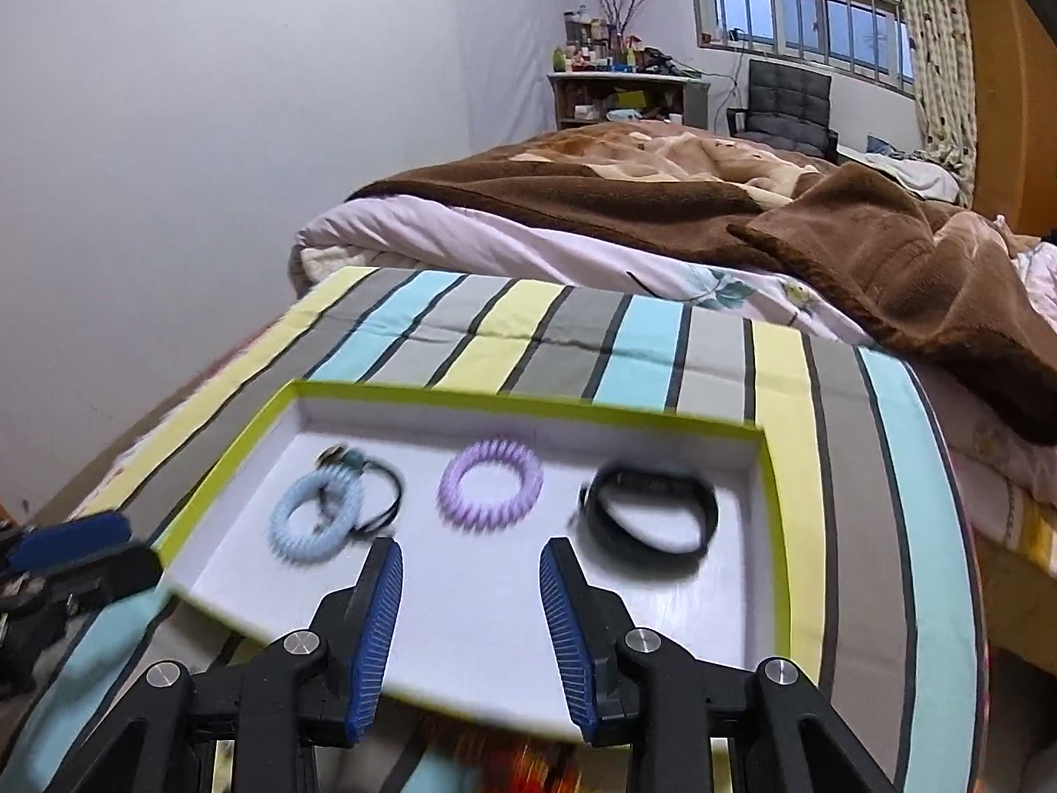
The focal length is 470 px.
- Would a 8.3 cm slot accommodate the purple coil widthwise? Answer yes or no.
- yes
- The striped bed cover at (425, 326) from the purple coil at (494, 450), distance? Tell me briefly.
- I'd say 15.8 cm.
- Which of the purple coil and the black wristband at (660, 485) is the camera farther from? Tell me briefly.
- Looks like the purple coil.
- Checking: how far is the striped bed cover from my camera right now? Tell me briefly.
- Estimated at 36.7 cm.
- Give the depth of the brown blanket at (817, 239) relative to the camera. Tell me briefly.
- Approximately 43.8 cm.
